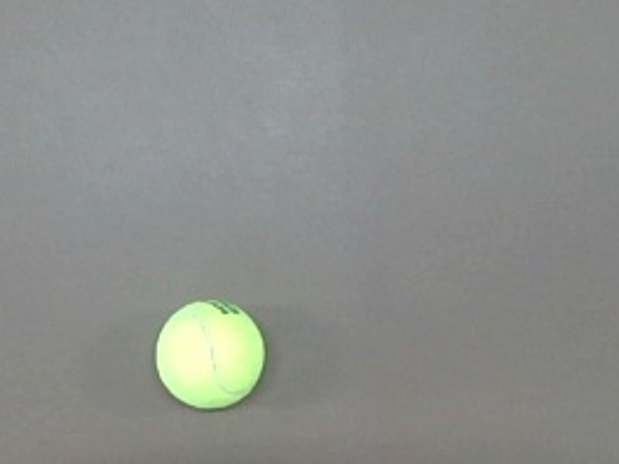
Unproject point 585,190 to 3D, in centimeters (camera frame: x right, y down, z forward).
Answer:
(17.0, -2.3, 59.9)

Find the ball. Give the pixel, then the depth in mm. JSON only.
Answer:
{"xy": [209, 355], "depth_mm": 523}

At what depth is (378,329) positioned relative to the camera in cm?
58.7

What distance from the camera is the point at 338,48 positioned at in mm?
587

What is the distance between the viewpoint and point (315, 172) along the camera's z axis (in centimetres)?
58.5

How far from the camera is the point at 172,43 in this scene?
579 mm

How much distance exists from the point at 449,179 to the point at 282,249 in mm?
113

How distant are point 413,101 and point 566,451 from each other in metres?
0.244

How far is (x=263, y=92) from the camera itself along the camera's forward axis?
583 mm

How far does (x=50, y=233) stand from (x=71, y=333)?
0.066 m

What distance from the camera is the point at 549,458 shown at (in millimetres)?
594

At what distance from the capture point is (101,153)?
0.574 metres

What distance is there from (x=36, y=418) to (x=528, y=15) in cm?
40.0

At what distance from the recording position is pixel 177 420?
0.575 metres

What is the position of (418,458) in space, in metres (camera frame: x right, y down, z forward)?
(0.070, 0.147, 0.588)
